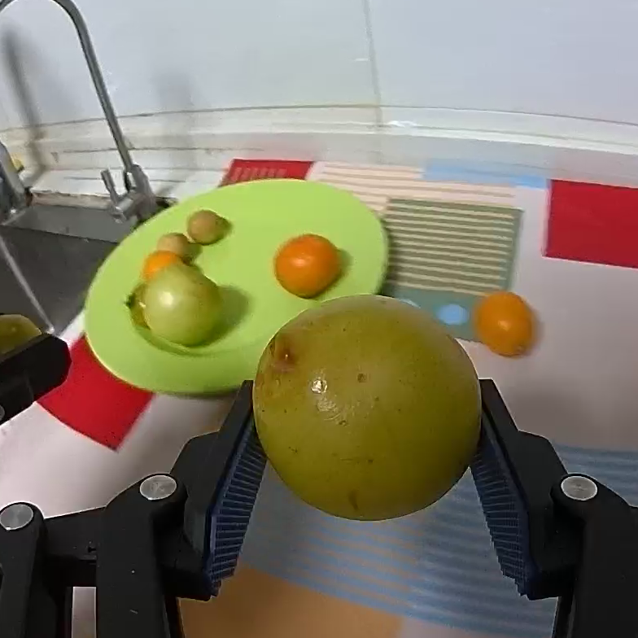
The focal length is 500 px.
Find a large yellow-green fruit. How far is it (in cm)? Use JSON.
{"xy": [366, 399], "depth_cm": 9.0}
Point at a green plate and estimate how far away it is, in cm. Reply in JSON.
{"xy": [267, 212], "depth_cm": 40.2}
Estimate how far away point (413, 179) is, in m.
0.412
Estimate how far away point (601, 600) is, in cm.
5.1
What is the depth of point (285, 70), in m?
0.427
